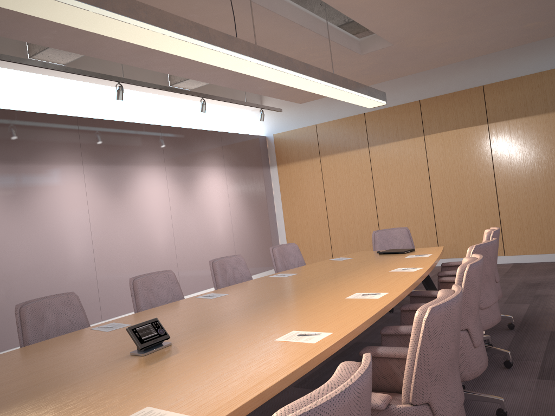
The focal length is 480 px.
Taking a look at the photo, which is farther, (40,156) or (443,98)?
(443,98)

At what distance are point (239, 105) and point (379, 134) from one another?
120 inches

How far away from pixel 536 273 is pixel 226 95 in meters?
6.36

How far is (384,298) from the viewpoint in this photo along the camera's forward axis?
2.96 m

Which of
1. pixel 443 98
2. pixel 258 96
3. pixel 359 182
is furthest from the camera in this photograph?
pixel 258 96

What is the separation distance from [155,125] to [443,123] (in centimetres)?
500

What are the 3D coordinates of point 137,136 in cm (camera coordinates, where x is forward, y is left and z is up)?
(766, 222, 114)

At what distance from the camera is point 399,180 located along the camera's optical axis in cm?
904

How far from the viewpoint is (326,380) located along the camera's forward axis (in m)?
3.76

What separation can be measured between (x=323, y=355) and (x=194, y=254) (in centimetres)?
659

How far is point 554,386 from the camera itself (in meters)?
3.14

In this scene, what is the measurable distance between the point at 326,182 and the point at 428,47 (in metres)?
4.40

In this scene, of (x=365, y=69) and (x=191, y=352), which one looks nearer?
(x=191, y=352)

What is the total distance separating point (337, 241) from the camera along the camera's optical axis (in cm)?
984

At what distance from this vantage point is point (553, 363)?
3.53 meters

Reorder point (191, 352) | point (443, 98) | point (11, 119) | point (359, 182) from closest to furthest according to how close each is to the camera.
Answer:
point (191, 352) < point (11, 119) < point (443, 98) < point (359, 182)

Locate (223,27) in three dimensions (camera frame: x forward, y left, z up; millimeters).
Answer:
(4400, 494, 1655)

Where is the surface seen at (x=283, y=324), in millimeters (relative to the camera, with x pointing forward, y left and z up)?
(2604, -31, -633)

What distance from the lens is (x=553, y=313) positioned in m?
4.82

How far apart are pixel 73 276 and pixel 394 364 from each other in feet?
17.4

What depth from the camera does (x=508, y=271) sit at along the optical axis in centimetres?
741

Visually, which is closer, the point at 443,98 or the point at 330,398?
the point at 330,398

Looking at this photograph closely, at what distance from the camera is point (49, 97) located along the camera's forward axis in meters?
6.83
